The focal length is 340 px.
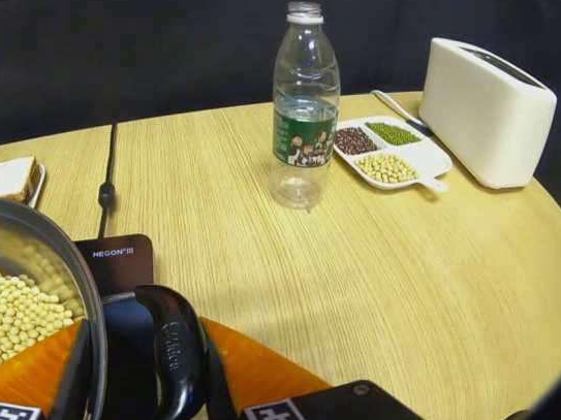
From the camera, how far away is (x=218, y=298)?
0.904 ft

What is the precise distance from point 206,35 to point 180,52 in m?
0.061

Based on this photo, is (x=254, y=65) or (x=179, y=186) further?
(x=254, y=65)

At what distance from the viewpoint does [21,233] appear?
14.8cm

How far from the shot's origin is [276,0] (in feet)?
1.667

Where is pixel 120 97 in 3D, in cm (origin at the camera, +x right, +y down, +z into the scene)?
(-28.8, -24.4, 53.2)

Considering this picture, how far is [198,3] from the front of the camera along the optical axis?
46.0cm

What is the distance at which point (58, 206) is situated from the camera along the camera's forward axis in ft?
1.069

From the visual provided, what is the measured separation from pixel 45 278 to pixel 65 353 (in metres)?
0.097

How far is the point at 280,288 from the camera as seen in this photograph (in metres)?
0.291

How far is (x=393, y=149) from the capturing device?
1.458 ft

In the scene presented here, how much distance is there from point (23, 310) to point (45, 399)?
131 millimetres

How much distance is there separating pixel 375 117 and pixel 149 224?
400 mm

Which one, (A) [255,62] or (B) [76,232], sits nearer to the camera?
(B) [76,232]

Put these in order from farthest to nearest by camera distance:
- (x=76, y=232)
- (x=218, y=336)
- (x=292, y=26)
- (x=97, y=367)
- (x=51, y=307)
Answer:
(x=76, y=232) > (x=292, y=26) > (x=51, y=307) > (x=218, y=336) > (x=97, y=367)

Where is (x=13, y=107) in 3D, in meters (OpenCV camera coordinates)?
(-0.494, -0.228, 0.449)

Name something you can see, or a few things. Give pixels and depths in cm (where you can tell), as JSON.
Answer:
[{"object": "cooktop", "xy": [118, 259], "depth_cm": 22.1}, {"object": "wooden table", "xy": [405, 288], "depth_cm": 29.8}, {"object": "white toaster", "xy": [488, 112]}, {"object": "plastic bottle", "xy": [305, 102], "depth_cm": 28.2}, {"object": "cable", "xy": [105, 190]}]

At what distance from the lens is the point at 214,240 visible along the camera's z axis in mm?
323
